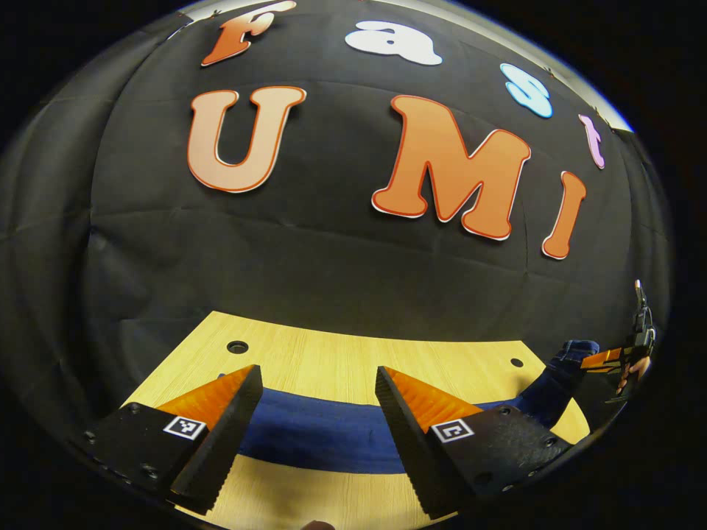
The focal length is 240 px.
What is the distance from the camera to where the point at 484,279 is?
2.006 ft

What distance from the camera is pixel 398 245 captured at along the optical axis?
54.9 centimetres

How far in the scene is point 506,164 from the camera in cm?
44.8

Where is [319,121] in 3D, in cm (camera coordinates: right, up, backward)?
(-5.9, 34.2, -40.3)

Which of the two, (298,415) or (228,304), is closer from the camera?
(298,415)

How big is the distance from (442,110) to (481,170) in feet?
0.593

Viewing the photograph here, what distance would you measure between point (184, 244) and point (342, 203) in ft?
1.359

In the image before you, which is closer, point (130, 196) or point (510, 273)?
point (130, 196)

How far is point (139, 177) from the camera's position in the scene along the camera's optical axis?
347 millimetres

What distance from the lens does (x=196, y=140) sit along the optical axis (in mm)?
379

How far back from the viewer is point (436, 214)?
515 mm

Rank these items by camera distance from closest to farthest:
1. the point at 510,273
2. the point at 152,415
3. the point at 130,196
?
1. the point at 152,415
2. the point at 130,196
3. the point at 510,273

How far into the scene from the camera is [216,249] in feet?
1.681

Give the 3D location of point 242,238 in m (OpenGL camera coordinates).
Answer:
(-0.260, 0.072, -0.510)

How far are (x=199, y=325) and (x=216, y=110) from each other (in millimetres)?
654

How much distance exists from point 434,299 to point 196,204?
0.686 meters

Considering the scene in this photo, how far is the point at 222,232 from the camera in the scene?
49.4 centimetres

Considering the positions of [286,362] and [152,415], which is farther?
[286,362]

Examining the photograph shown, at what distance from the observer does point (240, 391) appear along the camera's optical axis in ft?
0.331

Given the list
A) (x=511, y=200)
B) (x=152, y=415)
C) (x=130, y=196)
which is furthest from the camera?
(x=511, y=200)

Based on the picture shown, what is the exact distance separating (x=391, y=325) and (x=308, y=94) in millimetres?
720

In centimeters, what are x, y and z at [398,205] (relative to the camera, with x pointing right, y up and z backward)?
(10.2, 14.7, -49.8)

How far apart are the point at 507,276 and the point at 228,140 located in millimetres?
848
